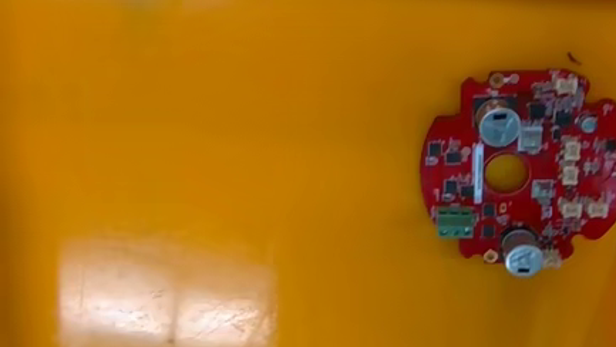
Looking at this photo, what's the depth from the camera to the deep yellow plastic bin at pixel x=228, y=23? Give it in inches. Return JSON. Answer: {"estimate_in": 9.0}
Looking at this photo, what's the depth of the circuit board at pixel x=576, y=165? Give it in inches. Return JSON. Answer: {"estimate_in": 9.4}
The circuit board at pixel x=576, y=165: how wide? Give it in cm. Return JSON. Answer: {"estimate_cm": 8.5}
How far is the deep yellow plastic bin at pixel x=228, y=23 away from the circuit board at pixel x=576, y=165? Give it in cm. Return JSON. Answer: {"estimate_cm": 15.8}
